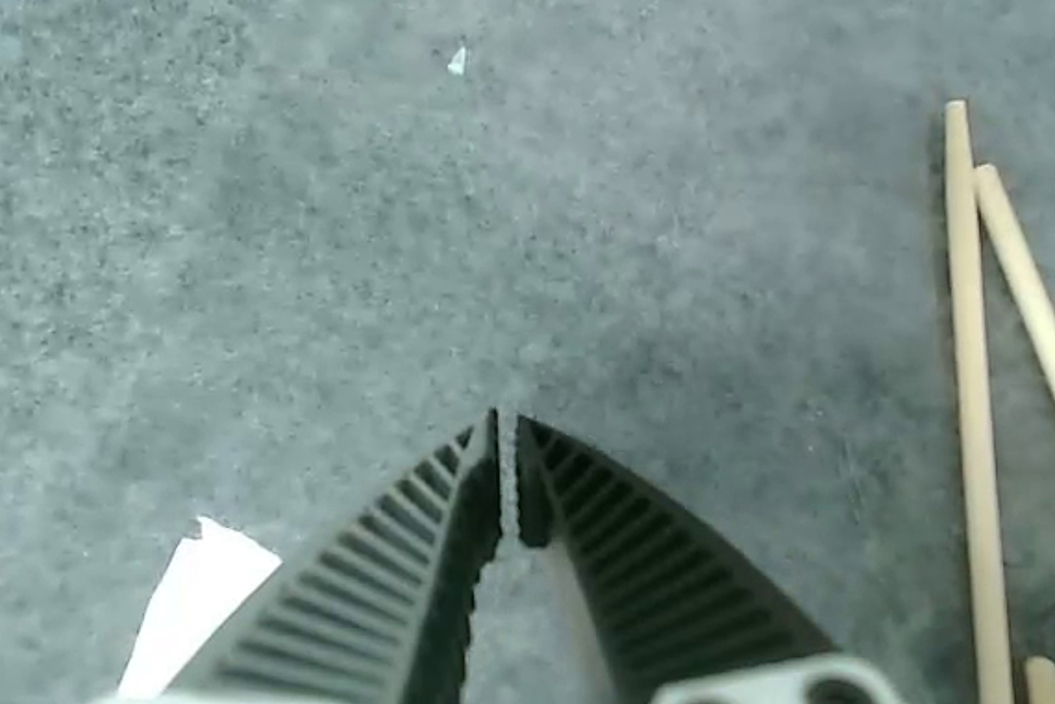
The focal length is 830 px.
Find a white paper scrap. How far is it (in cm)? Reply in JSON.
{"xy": [197, 591], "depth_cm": 16.8}
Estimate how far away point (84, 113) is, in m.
0.180
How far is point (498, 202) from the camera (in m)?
0.179
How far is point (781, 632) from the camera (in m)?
0.084
